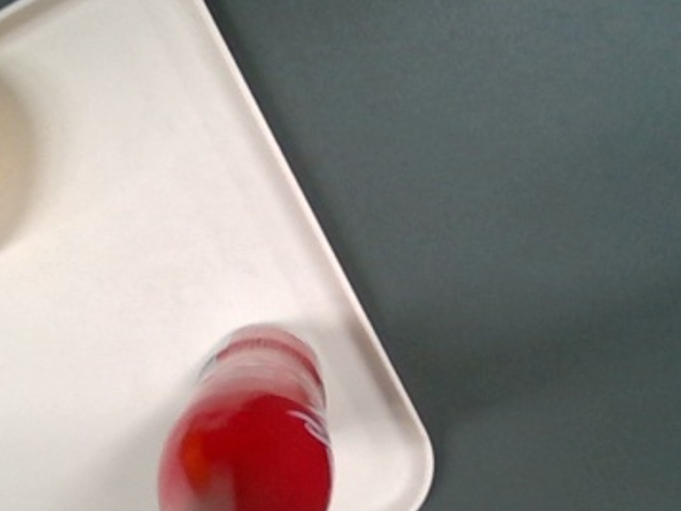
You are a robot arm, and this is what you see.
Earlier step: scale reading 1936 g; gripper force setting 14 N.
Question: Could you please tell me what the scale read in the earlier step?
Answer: 1936 g

Question: Is the tray at pixel column 37, row 399 or is the bottle at pixel column 249, row 456 the farther one from the camera? Use a full sentence.
Answer: Between the bottle at pixel column 249, row 456 and the tray at pixel column 37, row 399, the one that lies farther from the camera is the tray.

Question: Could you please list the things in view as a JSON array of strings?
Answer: ["white tray", "bottle with red contents", "pale rounded object", "dark grey surface"]

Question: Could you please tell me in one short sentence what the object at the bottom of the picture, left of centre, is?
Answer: It is a bottle that looks red.

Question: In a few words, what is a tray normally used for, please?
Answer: Holding or carrying items

